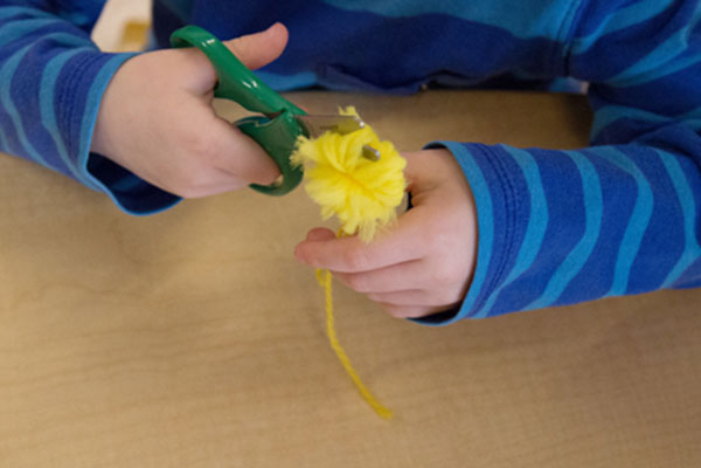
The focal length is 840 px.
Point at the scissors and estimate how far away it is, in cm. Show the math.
Pixel: (269, 107)
Opposite edges: (178, 29), (376, 158)
Apparent span = sqrt((376 - 178)**2 + (158 - 29)**2) = 236 px
Physical span ~ 11.6 cm
Depth = focal length * physical span / apparent span = 840 * 11.6 / 236 = 41.3 cm
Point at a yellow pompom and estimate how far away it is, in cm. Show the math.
Pixel: (353, 178)
Opposite edges: (304, 137), (393, 220)
Apparent span = sqrt((393 - 304)**2 + (220 - 137)**2) = 122 px
Physical span ~ 5.3 cm
Depth = focal length * physical span / apparent span = 840 * 5.3 / 122 = 36.5 cm
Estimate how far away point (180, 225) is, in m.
0.507
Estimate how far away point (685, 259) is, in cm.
50.7
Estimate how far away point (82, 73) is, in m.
0.462
